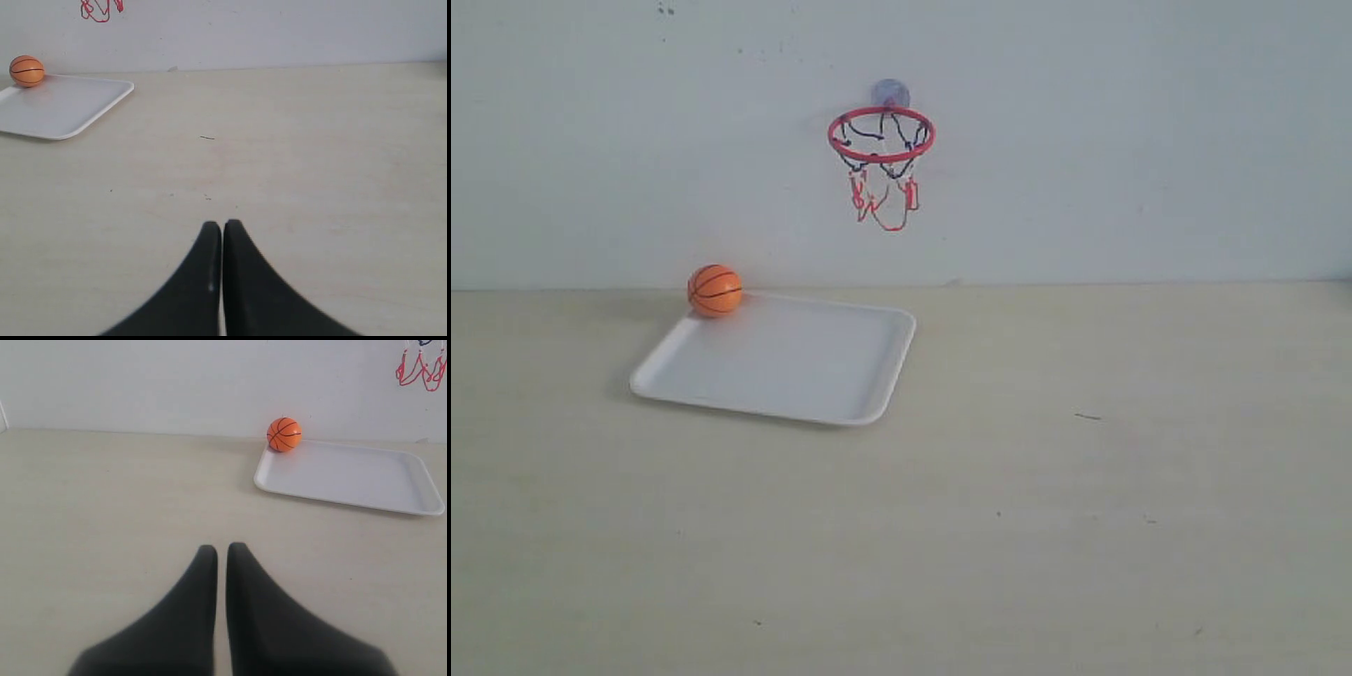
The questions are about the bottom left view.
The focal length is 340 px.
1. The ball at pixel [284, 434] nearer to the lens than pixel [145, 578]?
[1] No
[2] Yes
[1] No
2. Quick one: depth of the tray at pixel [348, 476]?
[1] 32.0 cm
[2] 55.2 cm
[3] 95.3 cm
[2] 55.2 cm
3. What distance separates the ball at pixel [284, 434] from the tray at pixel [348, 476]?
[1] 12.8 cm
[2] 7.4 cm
[1] 12.8 cm
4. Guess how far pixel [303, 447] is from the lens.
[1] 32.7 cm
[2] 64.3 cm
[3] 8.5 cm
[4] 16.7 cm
[2] 64.3 cm
